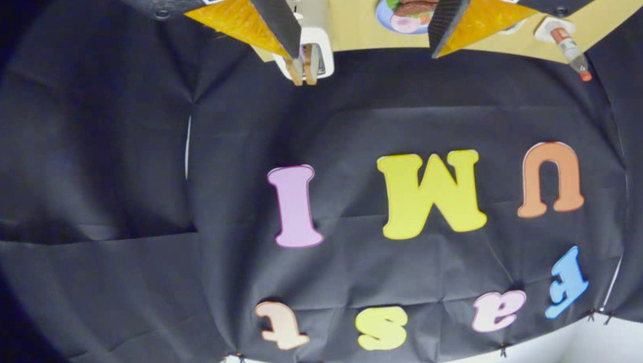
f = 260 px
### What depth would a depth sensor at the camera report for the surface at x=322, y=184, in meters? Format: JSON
{"result_m": 0.836}

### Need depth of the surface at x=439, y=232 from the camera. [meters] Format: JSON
{"result_m": 0.760}

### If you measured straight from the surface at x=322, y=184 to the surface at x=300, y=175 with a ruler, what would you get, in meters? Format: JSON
{"result_m": 0.078}

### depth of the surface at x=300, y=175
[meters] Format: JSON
{"result_m": 0.845}

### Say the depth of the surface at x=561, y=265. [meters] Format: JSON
{"result_m": 0.611}

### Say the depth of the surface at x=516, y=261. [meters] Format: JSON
{"result_m": 0.682}

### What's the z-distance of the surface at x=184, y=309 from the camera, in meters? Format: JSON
{"result_m": 0.754}

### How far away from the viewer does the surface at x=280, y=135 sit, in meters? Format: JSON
{"result_m": 0.869}

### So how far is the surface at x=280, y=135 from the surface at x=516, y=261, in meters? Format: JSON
{"result_m": 1.003}

